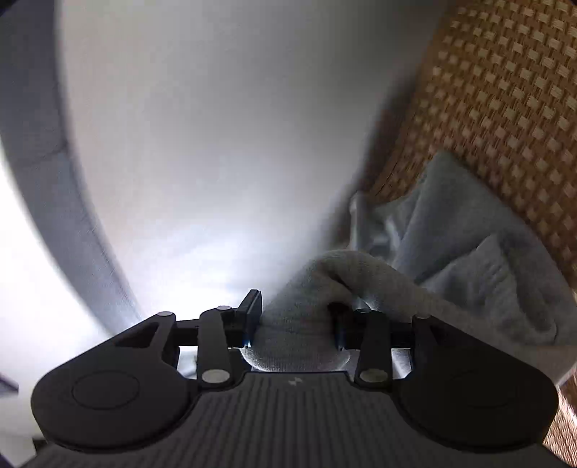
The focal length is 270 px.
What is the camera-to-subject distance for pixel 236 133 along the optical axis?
0.237 m

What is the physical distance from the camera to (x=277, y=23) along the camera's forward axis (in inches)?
6.51

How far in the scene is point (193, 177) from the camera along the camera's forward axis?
0.259m

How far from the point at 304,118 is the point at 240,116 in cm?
6.3

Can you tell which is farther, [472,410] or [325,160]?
[325,160]

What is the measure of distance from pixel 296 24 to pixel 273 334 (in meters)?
0.230

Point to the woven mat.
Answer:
(505, 90)

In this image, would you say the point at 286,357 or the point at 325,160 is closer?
the point at 286,357

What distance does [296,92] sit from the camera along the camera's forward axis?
0.221 m

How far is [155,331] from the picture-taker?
7.9 centimetres

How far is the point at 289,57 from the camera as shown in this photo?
193 millimetres

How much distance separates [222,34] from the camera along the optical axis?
0.161m

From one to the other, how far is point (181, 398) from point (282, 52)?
242 millimetres

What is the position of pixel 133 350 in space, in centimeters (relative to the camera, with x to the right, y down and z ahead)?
(-4.5, 3.0, 6.1)

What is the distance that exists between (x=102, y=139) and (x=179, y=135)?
7.8 centimetres

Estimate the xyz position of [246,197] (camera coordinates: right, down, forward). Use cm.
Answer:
(-5.4, -5.1, 30.1)

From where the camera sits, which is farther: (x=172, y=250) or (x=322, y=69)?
(x=172, y=250)

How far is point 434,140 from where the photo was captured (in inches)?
7.19
